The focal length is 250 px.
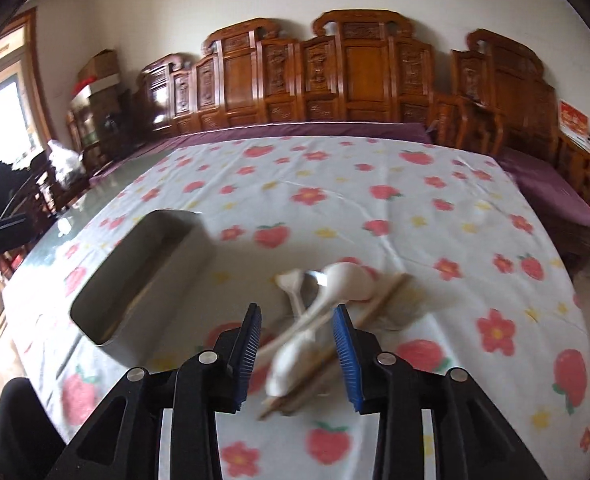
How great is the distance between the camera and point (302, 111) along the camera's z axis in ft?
3.889

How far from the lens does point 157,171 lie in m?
0.636

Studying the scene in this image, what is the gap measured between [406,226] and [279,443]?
29.8cm

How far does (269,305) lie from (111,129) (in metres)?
1.969

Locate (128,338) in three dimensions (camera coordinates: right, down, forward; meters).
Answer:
(-0.161, 0.092, 0.182)

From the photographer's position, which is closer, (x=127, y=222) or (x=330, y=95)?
(x=127, y=222)

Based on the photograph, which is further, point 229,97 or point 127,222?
point 229,97

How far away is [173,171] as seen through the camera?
1.968 ft

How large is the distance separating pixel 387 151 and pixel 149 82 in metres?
1.852

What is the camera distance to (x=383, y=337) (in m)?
0.203

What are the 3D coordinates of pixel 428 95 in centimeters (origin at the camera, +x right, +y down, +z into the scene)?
(65.2, -71.7, 92.3)

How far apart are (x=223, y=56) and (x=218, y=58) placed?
0.041 m

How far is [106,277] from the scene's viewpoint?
0.259 m

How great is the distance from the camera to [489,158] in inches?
18.98

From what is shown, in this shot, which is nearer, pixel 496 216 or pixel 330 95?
pixel 496 216

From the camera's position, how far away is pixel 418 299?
22.6 cm

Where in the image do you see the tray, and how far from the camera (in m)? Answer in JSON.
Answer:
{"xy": [111, 313], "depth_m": 0.255}

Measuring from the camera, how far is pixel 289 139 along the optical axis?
0.637 meters

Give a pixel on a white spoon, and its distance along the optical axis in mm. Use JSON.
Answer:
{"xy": [291, 365], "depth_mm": 169}
